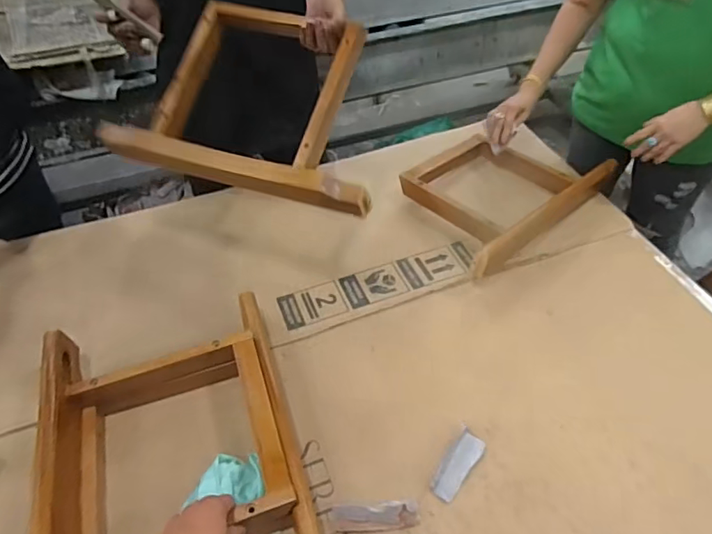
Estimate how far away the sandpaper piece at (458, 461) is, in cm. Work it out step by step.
Opposite edges: (477, 436), (436, 496)
Actual size ≈ 10.9 cm
Size in the image = √((477 − 436)² + (496 − 436)²) = 73 px
Focal length ≈ 520 px
Depth = focal length × actual size ÷ size in the image = 520 × 10.9 ÷ 73 = 77.6 cm
